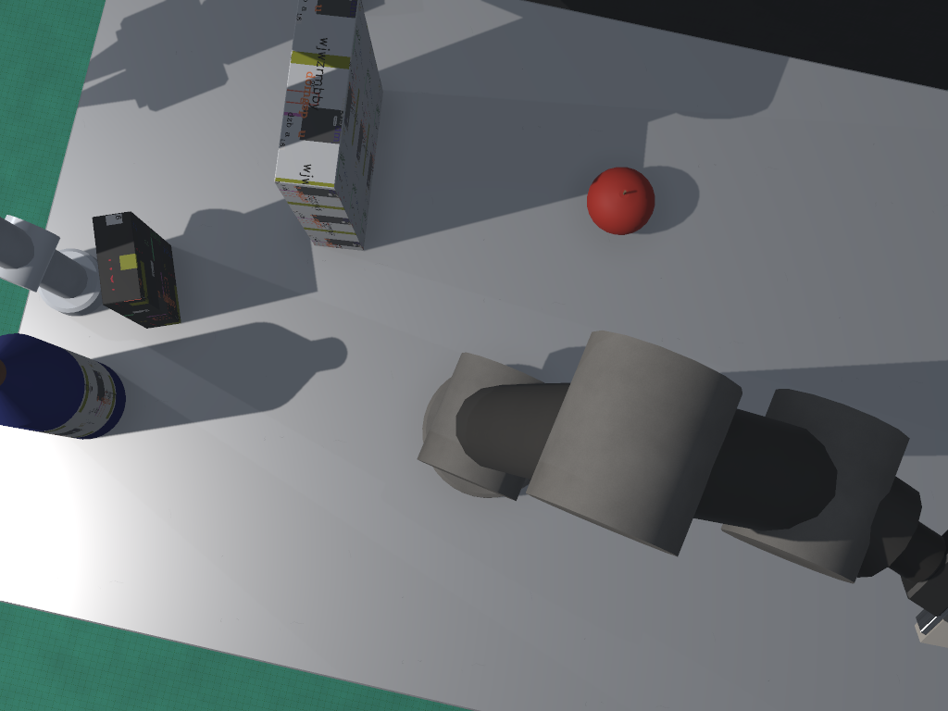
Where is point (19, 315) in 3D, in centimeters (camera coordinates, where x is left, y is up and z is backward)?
(81.8, 7.3, -243.4)

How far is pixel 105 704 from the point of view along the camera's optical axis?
92.70 inches

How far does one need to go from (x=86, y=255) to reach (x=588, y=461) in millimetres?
816

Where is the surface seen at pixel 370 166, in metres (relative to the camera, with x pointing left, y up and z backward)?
(0.114, 0.209, -1.493)

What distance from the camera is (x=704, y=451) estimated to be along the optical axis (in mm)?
872

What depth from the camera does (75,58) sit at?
248.8cm

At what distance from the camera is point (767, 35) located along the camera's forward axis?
234.4cm

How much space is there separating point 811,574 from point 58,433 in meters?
0.813

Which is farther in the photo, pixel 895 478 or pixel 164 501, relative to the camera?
pixel 164 501

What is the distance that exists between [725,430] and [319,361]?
70.0 cm

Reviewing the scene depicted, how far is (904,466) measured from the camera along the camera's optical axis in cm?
148.4

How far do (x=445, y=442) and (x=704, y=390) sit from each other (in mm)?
504

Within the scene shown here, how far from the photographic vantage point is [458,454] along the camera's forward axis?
1.323 metres

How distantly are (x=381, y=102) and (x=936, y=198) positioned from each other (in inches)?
24.97

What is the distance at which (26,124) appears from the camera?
2.474 m

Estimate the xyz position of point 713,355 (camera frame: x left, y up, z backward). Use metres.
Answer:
(-0.266, -0.001, -1.499)

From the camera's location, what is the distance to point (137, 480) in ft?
4.881

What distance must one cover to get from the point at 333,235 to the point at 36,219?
120.3cm

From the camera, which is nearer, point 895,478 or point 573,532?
point 895,478

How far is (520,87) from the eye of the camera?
1.535 meters
